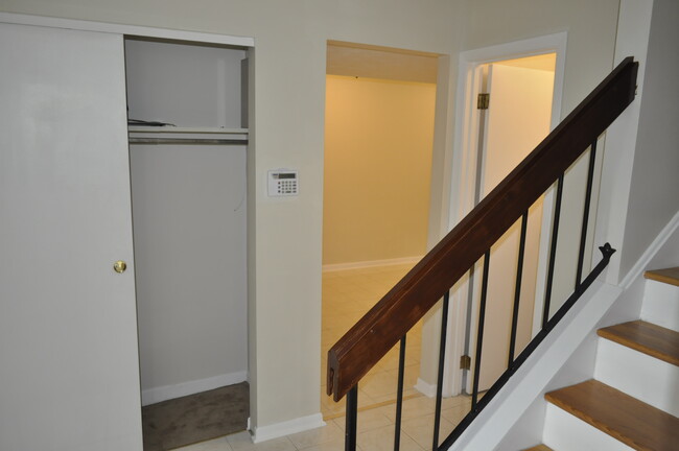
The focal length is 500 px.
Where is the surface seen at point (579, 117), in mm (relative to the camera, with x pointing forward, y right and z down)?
(1572, 752, -339)

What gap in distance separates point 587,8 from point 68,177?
2.56 metres

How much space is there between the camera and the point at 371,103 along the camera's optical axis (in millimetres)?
6430

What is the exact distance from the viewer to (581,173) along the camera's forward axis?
2475 mm

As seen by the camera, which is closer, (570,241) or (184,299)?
(570,241)

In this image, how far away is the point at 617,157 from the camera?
1748mm

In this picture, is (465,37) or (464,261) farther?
(465,37)

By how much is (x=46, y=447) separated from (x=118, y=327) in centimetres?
65

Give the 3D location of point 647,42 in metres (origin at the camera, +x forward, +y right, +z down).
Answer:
(1.66, 1.02, -0.61)

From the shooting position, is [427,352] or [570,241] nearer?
[570,241]

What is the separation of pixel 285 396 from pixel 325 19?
7.12 feet

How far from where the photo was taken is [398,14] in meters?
2.94

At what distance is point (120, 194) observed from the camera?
240cm

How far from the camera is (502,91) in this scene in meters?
3.26

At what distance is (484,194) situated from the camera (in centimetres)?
336

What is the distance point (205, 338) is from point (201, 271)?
0.48 m

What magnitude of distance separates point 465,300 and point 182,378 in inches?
79.6

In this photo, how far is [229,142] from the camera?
3221 millimetres

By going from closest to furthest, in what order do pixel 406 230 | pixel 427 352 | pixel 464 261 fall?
pixel 464 261 < pixel 427 352 < pixel 406 230

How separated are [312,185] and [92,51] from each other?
1.26m

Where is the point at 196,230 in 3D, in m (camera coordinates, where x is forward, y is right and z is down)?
(3.35, -0.95, 0.03)

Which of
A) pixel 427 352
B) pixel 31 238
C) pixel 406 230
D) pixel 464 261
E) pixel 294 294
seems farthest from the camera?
pixel 406 230

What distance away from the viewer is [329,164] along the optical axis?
6.29m
